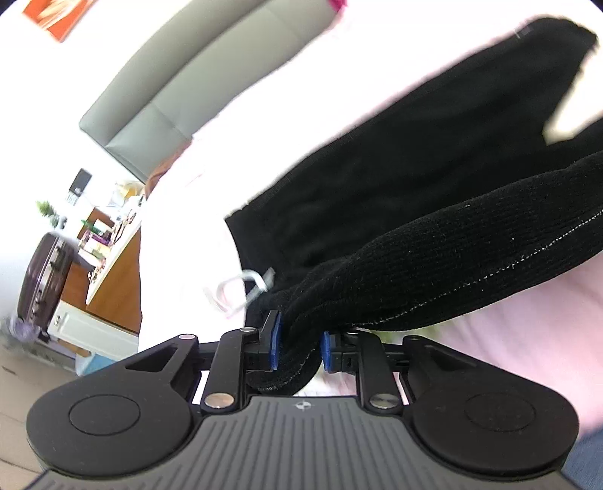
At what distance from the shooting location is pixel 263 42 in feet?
2.850

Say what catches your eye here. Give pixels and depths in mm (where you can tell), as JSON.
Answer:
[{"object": "black pants", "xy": [433, 211]}, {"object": "dark suitcase", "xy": [43, 279]}, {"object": "white drawstring", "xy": [241, 292], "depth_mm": 407}, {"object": "grey headboard", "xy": [196, 87], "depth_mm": 926}, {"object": "wooden cabinet", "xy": [117, 279], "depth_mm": 1121}]

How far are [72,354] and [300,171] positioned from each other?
2.667m

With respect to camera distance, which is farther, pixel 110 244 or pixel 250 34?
pixel 110 244

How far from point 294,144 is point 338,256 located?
30.3 cm

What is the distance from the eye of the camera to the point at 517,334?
0.183m

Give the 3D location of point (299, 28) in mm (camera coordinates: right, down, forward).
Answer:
(-11, -878, 848)

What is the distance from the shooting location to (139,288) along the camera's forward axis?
46.98 inches

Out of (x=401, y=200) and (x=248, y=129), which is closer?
(x=401, y=200)

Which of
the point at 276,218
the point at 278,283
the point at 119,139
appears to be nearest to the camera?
the point at 278,283

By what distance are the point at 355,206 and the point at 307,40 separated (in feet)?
3.091

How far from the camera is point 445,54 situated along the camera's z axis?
1.336 feet

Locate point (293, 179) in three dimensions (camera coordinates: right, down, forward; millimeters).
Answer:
(-14, -116, 438)

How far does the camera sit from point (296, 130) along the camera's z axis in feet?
1.797

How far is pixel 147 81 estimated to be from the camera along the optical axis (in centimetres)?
88.8

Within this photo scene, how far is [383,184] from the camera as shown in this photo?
32.9 cm

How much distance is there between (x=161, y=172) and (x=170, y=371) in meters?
1.114

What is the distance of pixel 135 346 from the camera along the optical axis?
56.68 inches
